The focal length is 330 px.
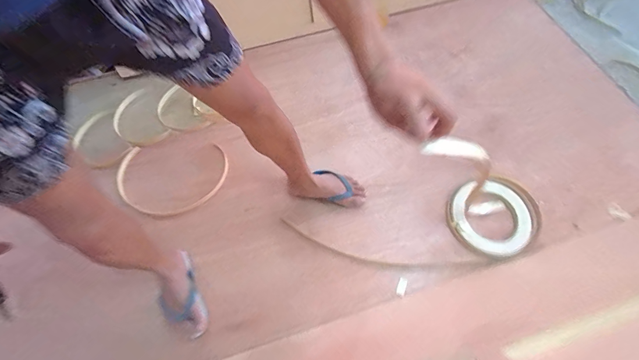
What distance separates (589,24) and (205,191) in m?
1.812

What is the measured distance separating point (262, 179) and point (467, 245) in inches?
25.78

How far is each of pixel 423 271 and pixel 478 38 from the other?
1035mm

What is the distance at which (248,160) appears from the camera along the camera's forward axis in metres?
1.130

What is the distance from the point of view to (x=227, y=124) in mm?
1185

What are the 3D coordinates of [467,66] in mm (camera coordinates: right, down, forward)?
(613, -471, 1362)

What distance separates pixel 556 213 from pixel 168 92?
1.402 meters

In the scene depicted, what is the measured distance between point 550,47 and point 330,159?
102.7 centimetres

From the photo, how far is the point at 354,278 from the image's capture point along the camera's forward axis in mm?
931

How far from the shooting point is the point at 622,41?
1444mm

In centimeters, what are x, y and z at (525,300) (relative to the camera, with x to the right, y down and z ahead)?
(53.1, 31.2, 85.0)

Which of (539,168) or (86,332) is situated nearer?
(86,332)

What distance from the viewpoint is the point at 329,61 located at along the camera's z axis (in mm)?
1285

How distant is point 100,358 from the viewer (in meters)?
0.967

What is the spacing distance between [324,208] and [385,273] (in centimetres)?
27.2

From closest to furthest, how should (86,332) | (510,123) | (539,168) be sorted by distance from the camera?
1. (86,332)
2. (539,168)
3. (510,123)

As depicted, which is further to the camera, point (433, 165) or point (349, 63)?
point (349, 63)

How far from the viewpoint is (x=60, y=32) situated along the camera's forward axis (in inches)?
16.50

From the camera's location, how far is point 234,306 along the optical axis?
0.943m

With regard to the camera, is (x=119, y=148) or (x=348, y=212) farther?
(x=119, y=148)

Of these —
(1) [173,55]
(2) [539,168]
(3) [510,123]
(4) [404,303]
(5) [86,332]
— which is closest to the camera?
(1) [173,55]

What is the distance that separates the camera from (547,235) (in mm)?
1000

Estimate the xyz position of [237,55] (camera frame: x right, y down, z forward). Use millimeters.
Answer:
(-140, -213, 562)
